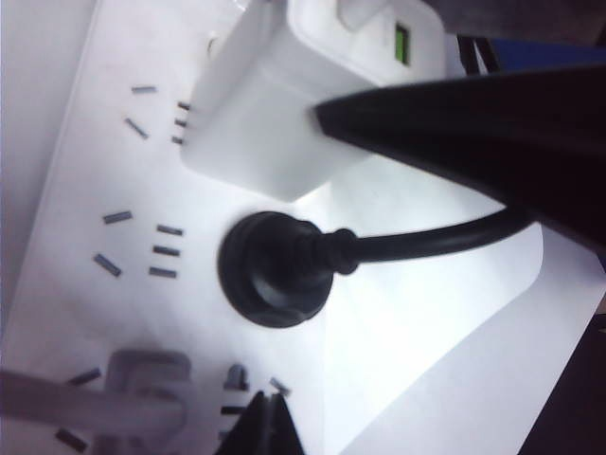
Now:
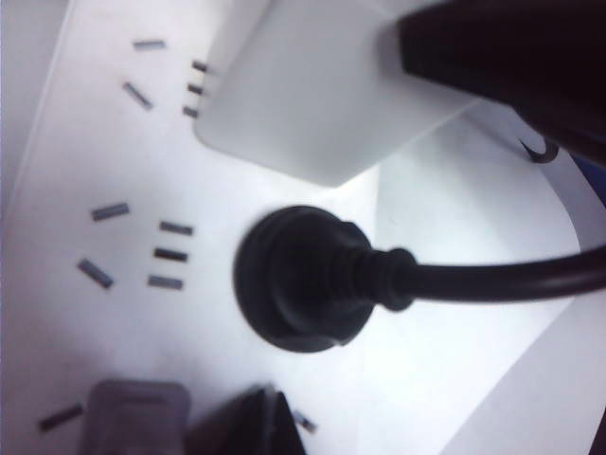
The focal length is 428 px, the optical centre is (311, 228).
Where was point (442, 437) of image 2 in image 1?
[384, 398]
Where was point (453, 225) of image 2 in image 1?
[412, 220]
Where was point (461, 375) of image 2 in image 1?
[406, 349]
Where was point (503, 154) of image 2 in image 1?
hidden
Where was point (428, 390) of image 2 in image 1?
[376, 357]
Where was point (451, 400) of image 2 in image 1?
[394, 368]
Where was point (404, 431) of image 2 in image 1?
[352, 389]
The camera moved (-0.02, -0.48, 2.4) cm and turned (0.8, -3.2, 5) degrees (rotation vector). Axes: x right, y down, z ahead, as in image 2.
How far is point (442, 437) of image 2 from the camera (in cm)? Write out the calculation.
In image 1: (384, 398)
Lens distortion: small
Corrected for the turn = (384, 398) rotated by (-0.8, 3.2, -5) degrees = (424, 399)
Disparity in y = 399 - 437 = -38 px
Pixels from centre = 399 - 228 = 171 px
Depth = (focal length * move down - pixels from centre * move ahead) / disparity = (428 * (-0.48) - 171 * 2.4) / (-38) = (-205.44 - 410.4) / (-38) = -615.84 / (-38) = 16.2 cm
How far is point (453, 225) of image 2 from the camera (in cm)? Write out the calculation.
In image 1: (412, 220)
Lens distortion: small
Corrected for the turn = (412, 220) rotated by (-0.8, 3.2, -5) degrees = (437, 216)
Disparity in x = 437 - 453 = -16 px
Pixels from centre = 437 - 311 = 126 px
Depth = (focal length * move right - pixels from centre * move ahead) / disparity = (428 * (-0.02) - 126 * 2.4) / (-16) = (-8.56 - 302.4) / (-16) = -310.96 / (-16) = 19.4 cm
